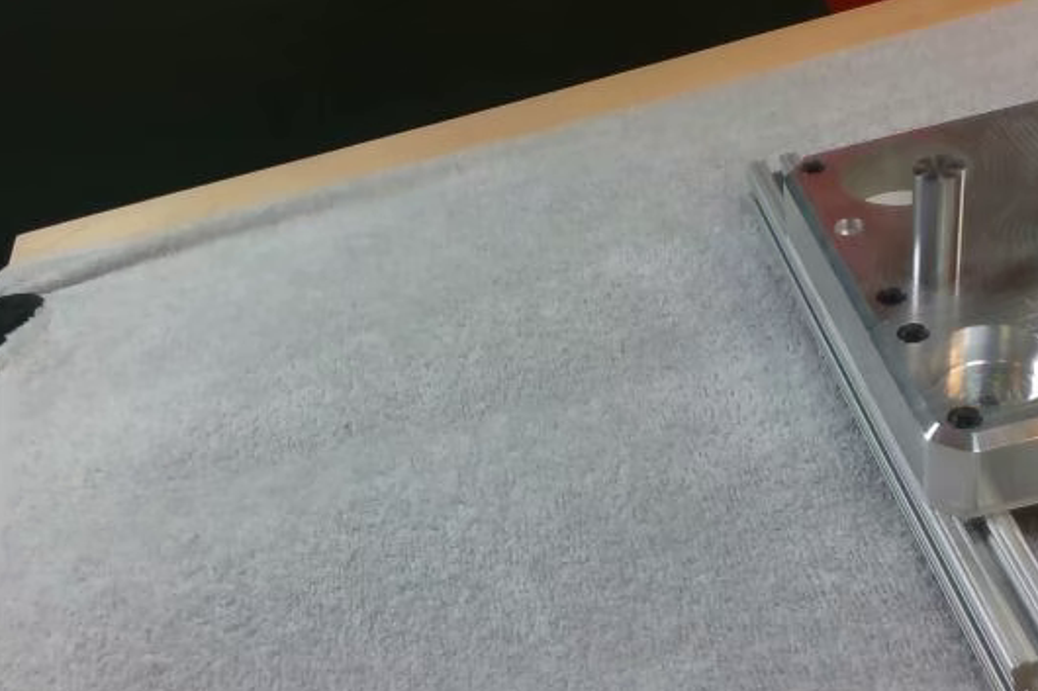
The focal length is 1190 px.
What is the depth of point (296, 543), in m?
0.455
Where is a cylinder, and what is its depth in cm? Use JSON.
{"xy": [937, 173], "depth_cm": 38.7}
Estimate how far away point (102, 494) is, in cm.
49.7
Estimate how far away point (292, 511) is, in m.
0.469
